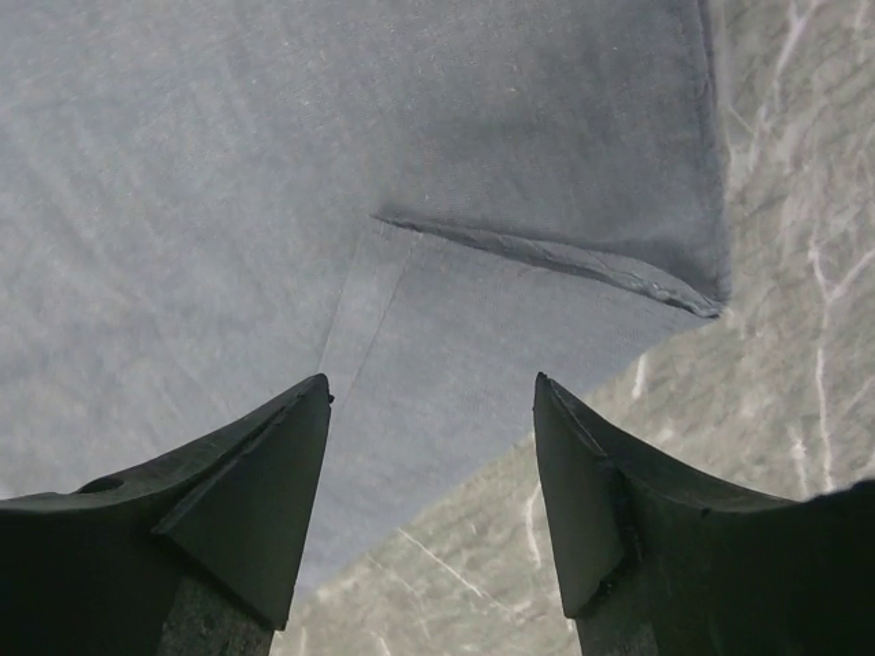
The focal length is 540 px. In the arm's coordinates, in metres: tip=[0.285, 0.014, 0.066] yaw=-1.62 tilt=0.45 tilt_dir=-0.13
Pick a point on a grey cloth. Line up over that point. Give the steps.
Grey cloth: pixel (429, 204)
Spot straight below the gripper: (429, 311)
Offset right in the image ≈ 0.000 m
Offset up in the image ≈ 0.040 m
Image right, in the arm's axes = (cos(yaw), sin(yaw)) = (cos(-1.62), sin(-1.62)) = (-0.049, -0.999)
Image up, in the arm's axes = (-sin(yaw), cos(yaw)) = (0.999, -0.049)
Move = offset right × image right + offset up × image up = 0.000 × (-0.049, -0.999) + 0.040 × (0.999, -0.049) = (0.040, -0.002) m
Goal = tip + move = (0.285, 0.014) + (0.040, -0.002) = (0.325, 0.012) m
Distance to move = √(0.040² + (-0.002)²) = 0.040 m
Lined up already (within 0.02 m)? 0.040 ≥ 0.02, so no
